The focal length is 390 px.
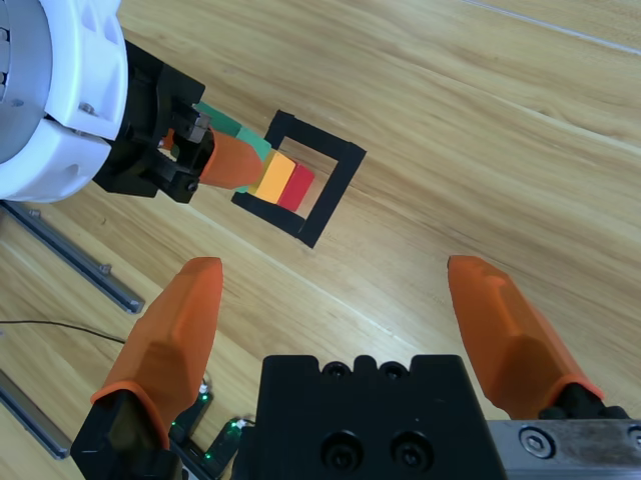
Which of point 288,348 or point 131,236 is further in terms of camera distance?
point 131,236

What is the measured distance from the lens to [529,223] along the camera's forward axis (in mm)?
311

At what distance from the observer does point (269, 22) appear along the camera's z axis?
15.74 inches

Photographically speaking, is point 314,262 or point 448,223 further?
point 314,262

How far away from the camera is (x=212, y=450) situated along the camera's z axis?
1.229 feet

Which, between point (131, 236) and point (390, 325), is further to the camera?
point (131, 236)

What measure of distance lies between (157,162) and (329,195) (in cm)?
19.7

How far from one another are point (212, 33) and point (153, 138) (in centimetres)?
30.6

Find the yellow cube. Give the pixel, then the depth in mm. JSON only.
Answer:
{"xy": [274, 174], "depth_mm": 309}

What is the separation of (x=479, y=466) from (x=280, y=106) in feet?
1.237

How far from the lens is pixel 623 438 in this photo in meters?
0.070

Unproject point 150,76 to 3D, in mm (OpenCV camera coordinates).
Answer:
(-76, -77, 175)

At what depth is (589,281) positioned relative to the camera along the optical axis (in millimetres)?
295

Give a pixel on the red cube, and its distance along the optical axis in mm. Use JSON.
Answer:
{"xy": [296, 188], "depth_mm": 351}

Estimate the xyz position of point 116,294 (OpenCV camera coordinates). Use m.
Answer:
(-0.219, 0.050, 0.420)

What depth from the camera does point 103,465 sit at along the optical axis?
0.238 feet

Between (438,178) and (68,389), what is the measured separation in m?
0.464

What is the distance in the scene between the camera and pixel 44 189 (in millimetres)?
141

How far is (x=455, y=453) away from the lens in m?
0.063

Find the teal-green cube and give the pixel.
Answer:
(235,129)
